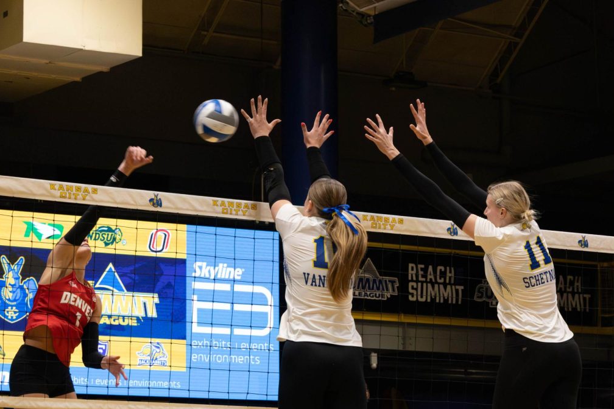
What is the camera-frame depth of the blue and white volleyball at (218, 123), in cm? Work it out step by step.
Edges: (193, 120), (239, 120)
Actual span across the line of sight ≈ 29.2 cm
Span in the image = 239 - 193 = 46 px
Focal length ≈ 1940 px
Depth = focal length · actual span / span in the image = 1940 · 29.2 / 46 = 1231.5 cm
